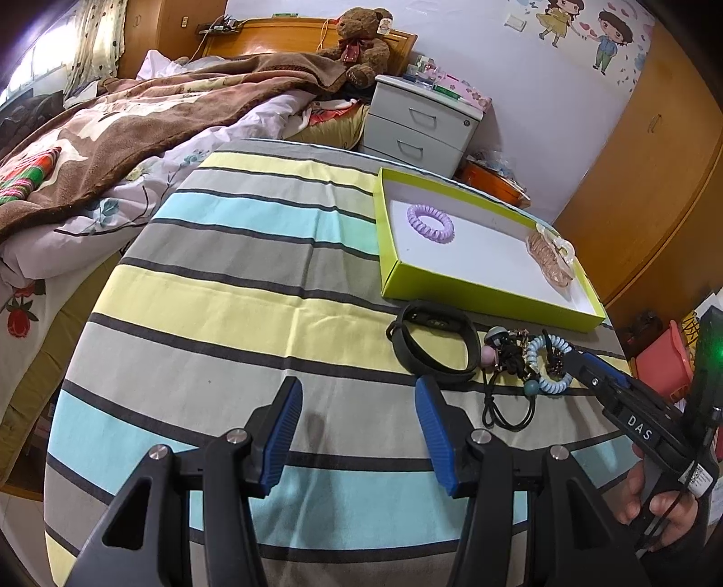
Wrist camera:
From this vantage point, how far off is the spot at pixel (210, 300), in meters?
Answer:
0.160m
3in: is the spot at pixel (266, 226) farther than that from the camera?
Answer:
yes
